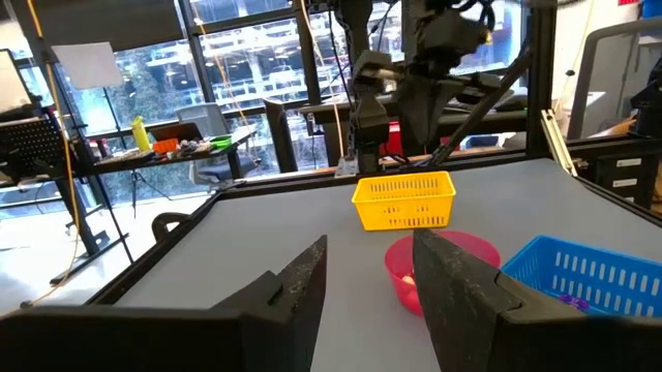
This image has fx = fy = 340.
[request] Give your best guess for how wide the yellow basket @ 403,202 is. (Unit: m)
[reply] approx. 0.145 meters
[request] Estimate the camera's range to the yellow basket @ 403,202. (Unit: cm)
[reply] approx. 50.3 centimeters
